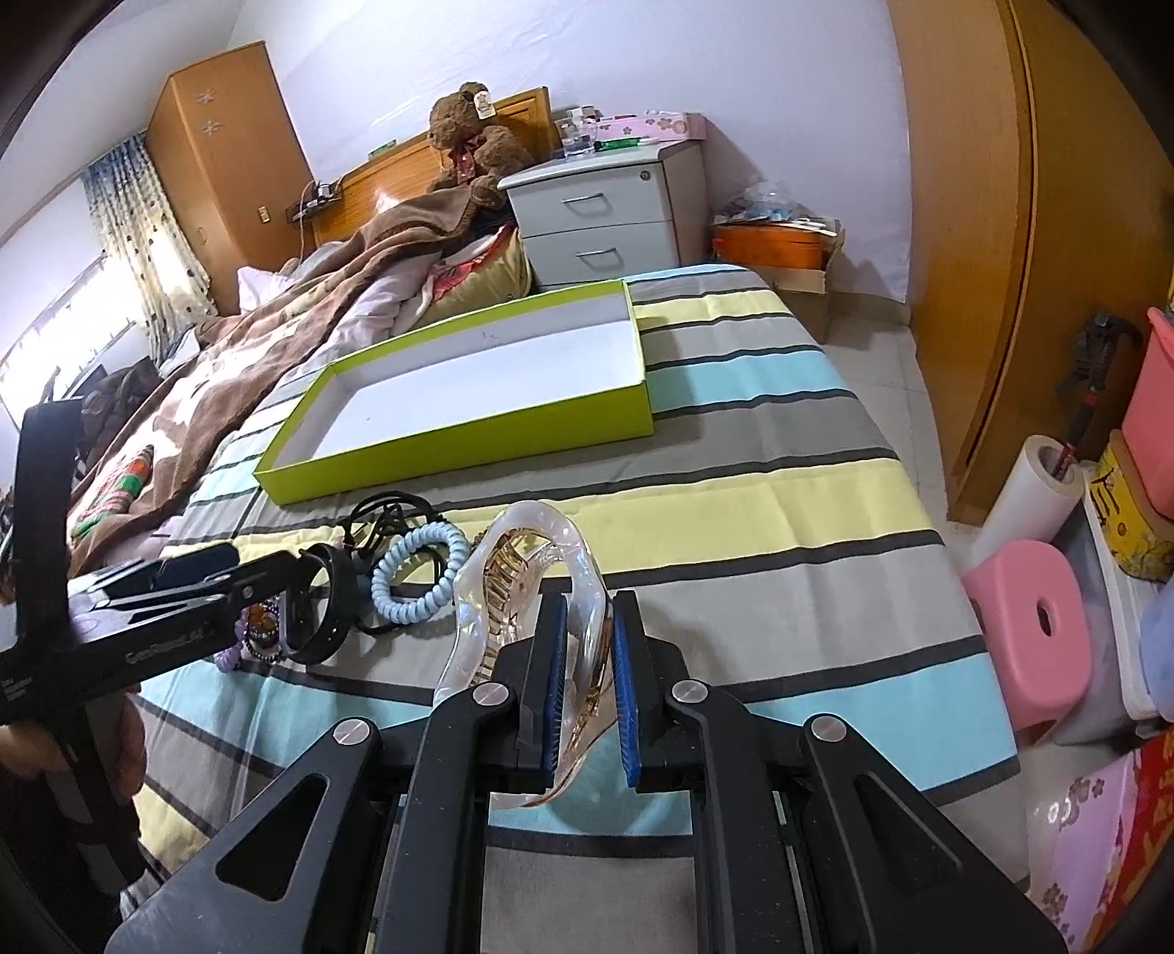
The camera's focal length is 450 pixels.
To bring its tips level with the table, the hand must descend thirty-nine millimetres.
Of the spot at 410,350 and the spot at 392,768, the spot at 392,768 is higher.
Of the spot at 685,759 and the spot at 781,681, the spot at 685,759 is higher.
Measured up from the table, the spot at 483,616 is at fifty-three millimetres.
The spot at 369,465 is eighteen millimetres above the table.
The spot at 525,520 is fifty-seven millimetres above the table.
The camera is one hundred fifty-five millimetres above the table.
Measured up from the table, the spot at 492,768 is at eighty-six millimetres.
